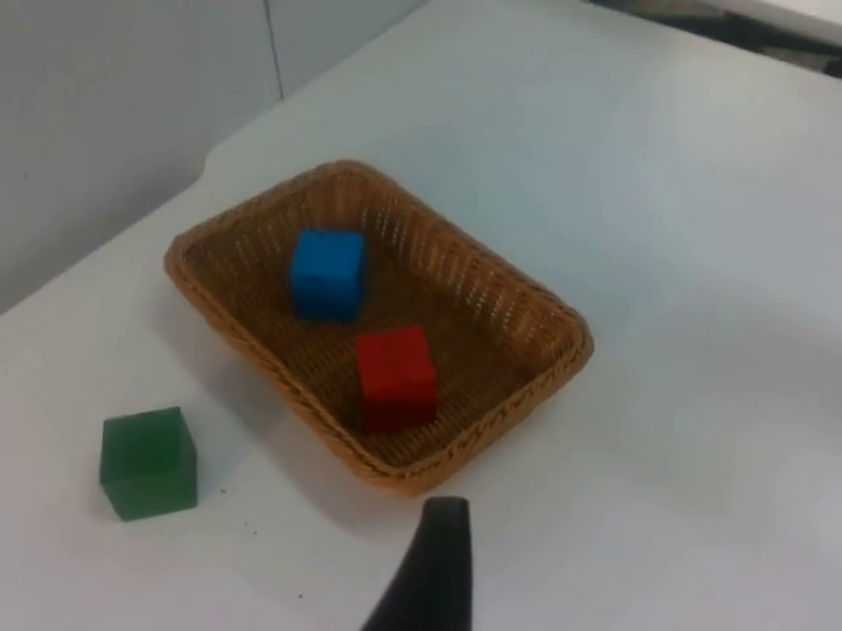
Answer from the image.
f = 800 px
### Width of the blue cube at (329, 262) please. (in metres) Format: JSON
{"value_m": 0.054}

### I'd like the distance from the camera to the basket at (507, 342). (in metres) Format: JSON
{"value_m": 0.611}

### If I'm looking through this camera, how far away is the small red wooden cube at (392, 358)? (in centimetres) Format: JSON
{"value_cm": 54.5}

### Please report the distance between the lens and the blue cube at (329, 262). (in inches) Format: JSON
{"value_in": 23.9}

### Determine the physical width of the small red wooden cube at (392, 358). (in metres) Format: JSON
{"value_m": 0.049}

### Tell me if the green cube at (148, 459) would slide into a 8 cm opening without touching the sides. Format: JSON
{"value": true}

